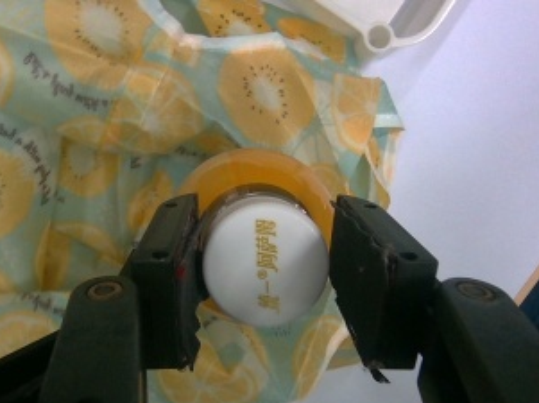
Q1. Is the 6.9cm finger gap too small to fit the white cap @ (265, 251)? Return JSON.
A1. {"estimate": false}

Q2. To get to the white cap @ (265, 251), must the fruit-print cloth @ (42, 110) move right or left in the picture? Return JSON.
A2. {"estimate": "right"}

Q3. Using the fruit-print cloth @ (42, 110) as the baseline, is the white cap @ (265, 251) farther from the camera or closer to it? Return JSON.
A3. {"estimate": "closer"}

